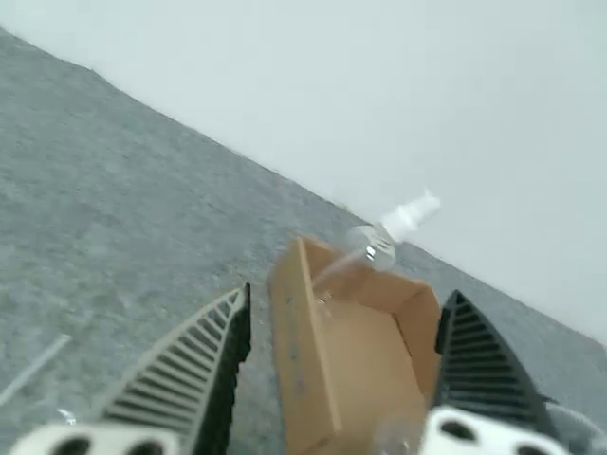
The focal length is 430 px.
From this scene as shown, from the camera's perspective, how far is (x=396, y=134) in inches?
20.21

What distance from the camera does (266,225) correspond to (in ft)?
1.42

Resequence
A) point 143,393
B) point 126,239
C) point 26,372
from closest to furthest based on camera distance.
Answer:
point 143,393
point 26,372
point 126,239

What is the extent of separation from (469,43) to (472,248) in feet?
0.97

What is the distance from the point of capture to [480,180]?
53.5 cm

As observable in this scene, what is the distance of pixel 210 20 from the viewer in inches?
16.80

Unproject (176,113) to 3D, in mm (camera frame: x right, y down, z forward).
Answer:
(-143, -137, 493)

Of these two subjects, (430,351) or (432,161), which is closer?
(430,351)

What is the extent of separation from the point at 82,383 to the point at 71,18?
0.37 metres

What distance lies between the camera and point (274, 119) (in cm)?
49.7

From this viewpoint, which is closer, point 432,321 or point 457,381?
point 457,381

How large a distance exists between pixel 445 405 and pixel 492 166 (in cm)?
49.4

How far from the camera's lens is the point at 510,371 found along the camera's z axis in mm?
89

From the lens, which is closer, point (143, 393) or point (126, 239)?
point (143, 393)

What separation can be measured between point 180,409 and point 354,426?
259 millimetres

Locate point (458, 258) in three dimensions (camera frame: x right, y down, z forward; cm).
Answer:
(23.2, 3.8, 63.4)

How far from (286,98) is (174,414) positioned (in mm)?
439

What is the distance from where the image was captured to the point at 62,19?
0.43m

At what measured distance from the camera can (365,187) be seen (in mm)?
564

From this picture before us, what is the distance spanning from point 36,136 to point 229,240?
0.17m

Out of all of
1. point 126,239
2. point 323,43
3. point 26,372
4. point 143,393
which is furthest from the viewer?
point 323,43

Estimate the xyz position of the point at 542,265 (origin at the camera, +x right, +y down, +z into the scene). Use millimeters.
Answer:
(359, 49, 641)

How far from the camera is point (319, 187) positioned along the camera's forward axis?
1.839 ft
